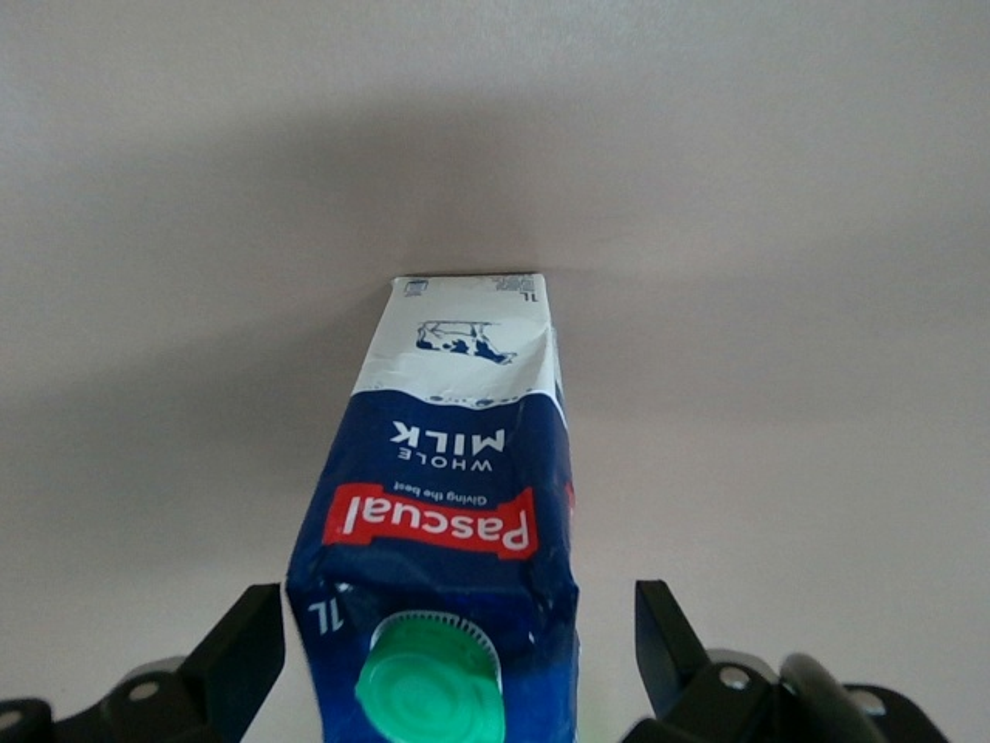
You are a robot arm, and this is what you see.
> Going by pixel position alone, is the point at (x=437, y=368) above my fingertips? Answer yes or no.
Yes.
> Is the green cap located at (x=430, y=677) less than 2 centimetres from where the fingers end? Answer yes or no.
No.
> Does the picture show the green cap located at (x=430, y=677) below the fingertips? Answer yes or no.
Yes.
